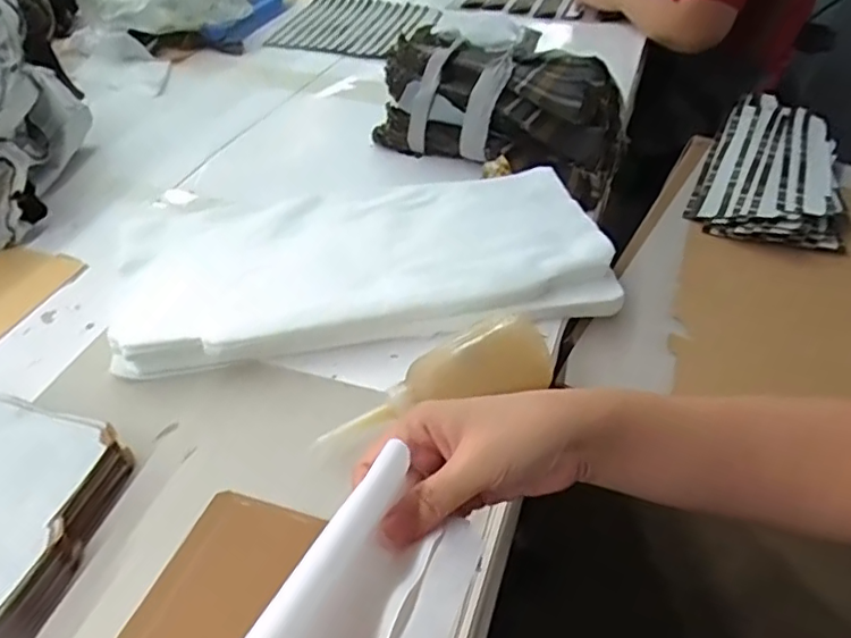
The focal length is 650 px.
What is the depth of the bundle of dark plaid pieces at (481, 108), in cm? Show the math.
Edges: (385, 65), (622, 141)
Physical size ≈ 29.3 cm
Size in the image = √((622 - 385)² + (141 - 65)²) = 249 px
Distance = focal length × physical size / size in the image = 650 × 29.3 / 249 = 76.5 cm
